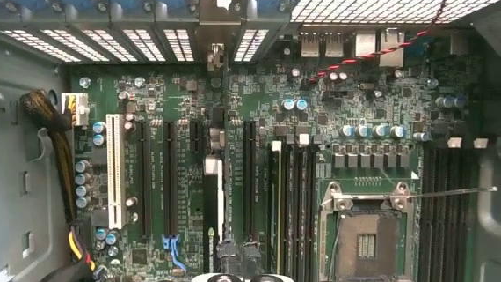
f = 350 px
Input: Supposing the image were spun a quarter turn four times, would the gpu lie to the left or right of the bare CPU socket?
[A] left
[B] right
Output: A
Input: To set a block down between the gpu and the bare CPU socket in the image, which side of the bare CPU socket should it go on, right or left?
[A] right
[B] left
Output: B
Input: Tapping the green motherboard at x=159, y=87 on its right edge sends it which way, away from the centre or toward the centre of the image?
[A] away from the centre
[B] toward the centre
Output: A
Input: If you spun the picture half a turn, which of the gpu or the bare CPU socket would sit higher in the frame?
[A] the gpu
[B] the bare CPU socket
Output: B
